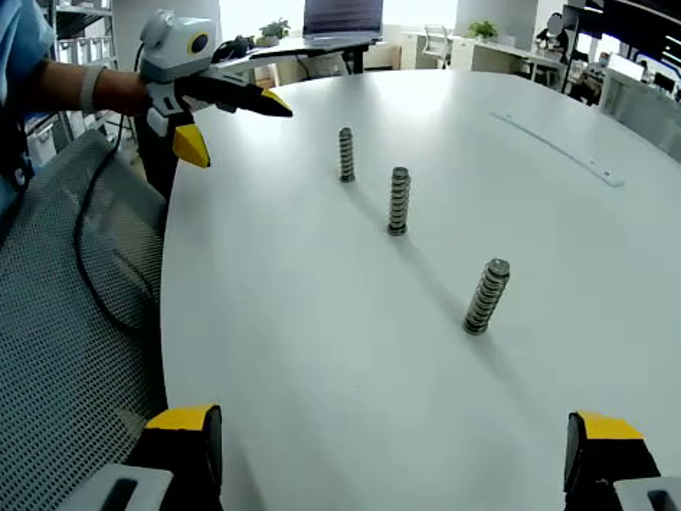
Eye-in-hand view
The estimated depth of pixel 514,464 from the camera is 4.6 inches.
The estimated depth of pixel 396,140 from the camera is 15.8 inches.
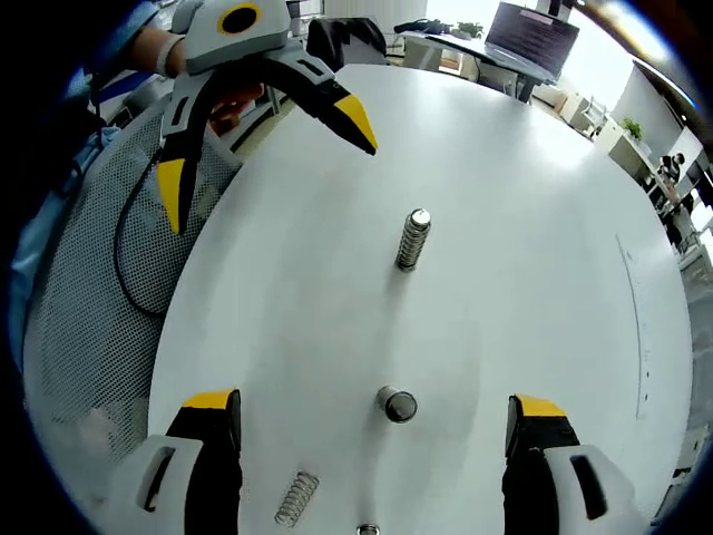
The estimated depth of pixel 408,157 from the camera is 9.3 inches.
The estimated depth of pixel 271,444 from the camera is 5.1 inches.
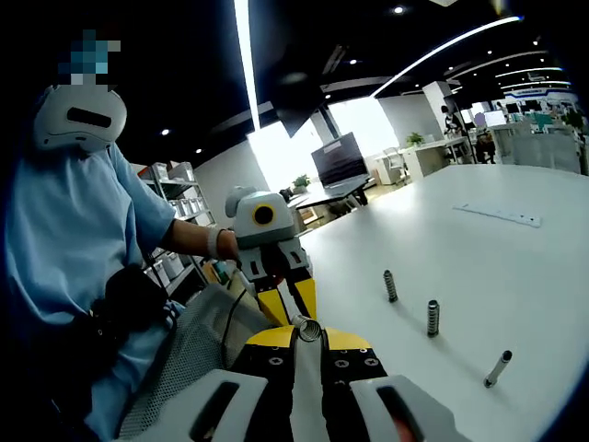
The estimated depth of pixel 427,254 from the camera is 13.8 inches.
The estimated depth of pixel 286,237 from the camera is 10.1 inches.
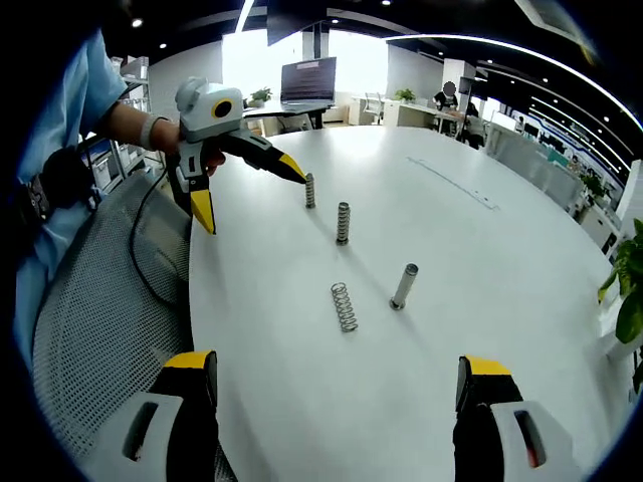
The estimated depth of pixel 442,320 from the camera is 7.9 inches.
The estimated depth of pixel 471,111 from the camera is 101.8 inches.
